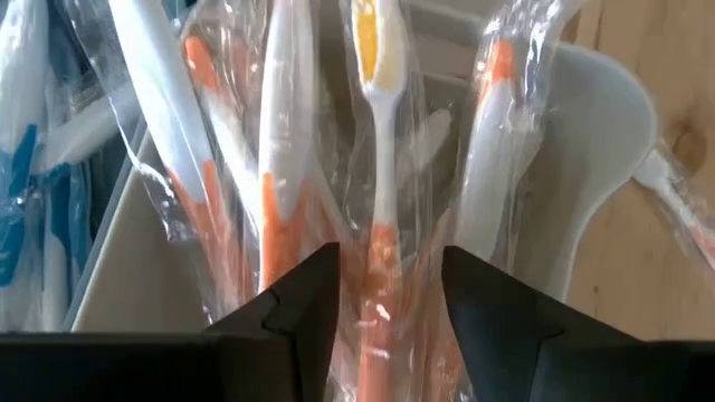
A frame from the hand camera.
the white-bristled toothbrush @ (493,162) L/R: Right.
